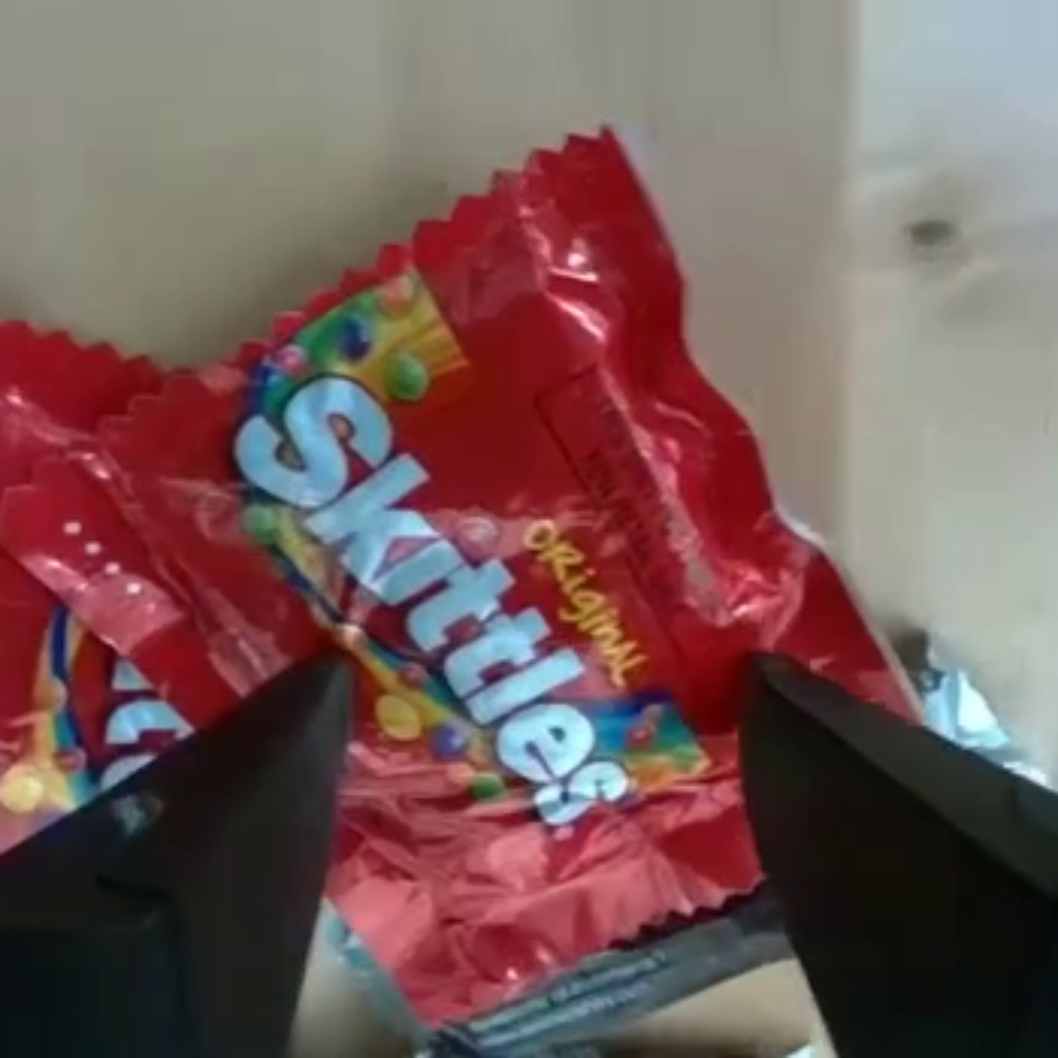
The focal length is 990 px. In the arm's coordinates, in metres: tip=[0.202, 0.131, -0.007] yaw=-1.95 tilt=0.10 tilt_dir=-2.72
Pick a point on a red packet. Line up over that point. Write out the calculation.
Red packet: pixel (448, 488)
Where the gripper would land: (561, 704)
Error right in the picture ≈ -0.013 m
Error up in the picture ≈ 0.028 m
Picture right, in the arm's axes = (cos(yaw), sin(yaw)) = (cos(-1.95), sin(-1.95)) = (-0.370, -0.929)
Picture up, in the arm's axes = (-sin(yaw), cos(yaw)) = (0.929, -0.370)
Move = error right * picture right + error up * picture up = -0.013 * (-0.370, -0.929) + 0.028 * (0.929, -0.370) = (0.031, 0.002) m
Target = tip + move = (0.202, 0.131) + (0.031, 0.002) = (0.233, 0.133) m
Length of the move = sqrt(0.031^2 + 0.002^2) = 0.031 m
Lined up already (within 0.02 m)? 0.031 >= 0.02, so no
